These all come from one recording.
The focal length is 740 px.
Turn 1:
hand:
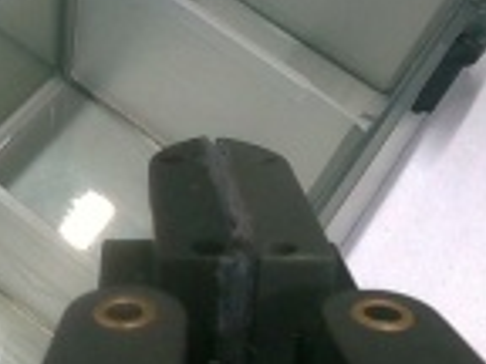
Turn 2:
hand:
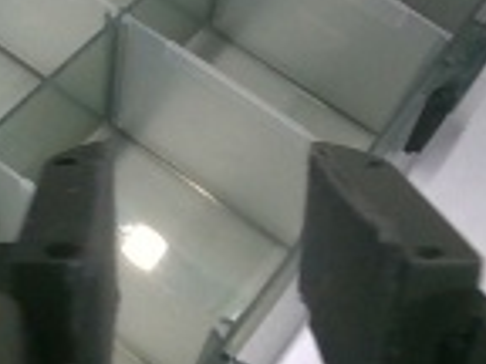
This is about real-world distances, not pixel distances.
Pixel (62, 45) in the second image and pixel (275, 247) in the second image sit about 7.6 centimeters from each other.
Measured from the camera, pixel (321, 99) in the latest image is 22.2 centimeters away.
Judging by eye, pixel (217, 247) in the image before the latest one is 8.7 centimeters from the camera.
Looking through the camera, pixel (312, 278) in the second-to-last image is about 8.5 centimeters away.
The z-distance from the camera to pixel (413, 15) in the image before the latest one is 16.7 centimeters.
